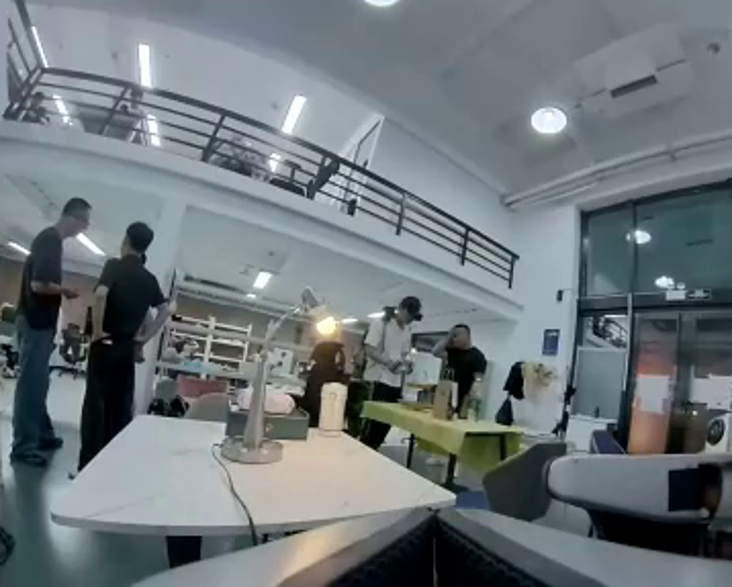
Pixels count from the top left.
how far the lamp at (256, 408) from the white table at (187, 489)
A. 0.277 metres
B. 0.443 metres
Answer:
A. 0.277 metres
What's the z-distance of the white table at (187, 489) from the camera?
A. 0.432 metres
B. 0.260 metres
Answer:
A. 0.432 metres
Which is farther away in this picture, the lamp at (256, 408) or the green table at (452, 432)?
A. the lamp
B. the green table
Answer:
B. the green table
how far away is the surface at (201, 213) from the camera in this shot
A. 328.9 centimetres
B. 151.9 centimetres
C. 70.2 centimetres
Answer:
A. 328.9 centimetres
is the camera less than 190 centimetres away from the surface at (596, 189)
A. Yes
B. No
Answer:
B. No
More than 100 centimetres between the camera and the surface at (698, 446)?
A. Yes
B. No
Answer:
A. Yes
